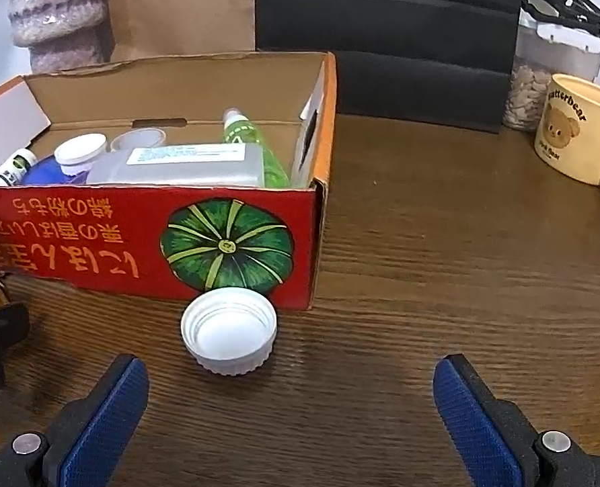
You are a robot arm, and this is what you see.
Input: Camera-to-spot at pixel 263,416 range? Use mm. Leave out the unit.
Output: 153
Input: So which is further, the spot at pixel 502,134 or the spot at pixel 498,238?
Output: spot at pixel 502,134
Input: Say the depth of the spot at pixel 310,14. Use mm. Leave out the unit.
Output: 342
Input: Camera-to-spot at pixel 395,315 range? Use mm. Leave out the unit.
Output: 194
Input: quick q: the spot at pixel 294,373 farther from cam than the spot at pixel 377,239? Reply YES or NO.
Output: NO
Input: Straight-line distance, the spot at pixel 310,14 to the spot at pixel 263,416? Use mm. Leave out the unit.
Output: 339
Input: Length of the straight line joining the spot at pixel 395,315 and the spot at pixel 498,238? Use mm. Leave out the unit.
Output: 101
